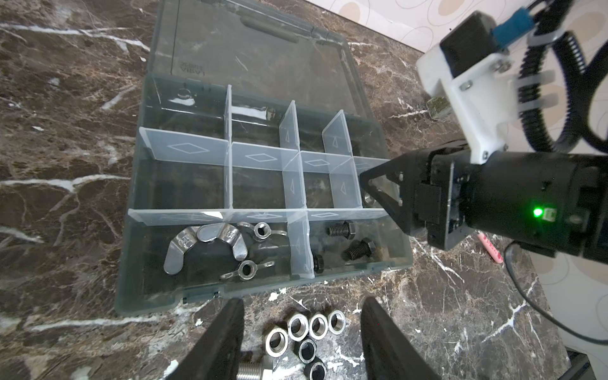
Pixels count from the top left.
- Treating the picture as a map oriented with south at the top, which is further south: the lid or the dark bolt at [345, 228]?
- the lid
- If a push sent the dark bolt at [345, 228] sliding toward the lid, which direction would it head from the camera's viewpoint, left or right?
- left
- To bring the lid toward the dark bolt at [345, 228], should the gripper drag it rightward in the image?
- yes
